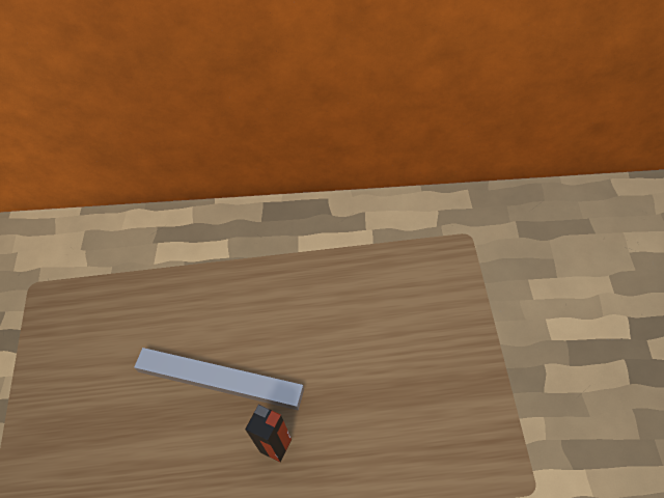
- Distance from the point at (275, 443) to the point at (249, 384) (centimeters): 9 centimetres
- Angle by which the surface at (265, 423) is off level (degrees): 0 deg
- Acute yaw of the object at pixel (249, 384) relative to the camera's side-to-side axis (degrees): 14 deg
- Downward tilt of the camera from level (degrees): 59 deg
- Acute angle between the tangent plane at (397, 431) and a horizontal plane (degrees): 0 deg
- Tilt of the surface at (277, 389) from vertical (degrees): 90 deg
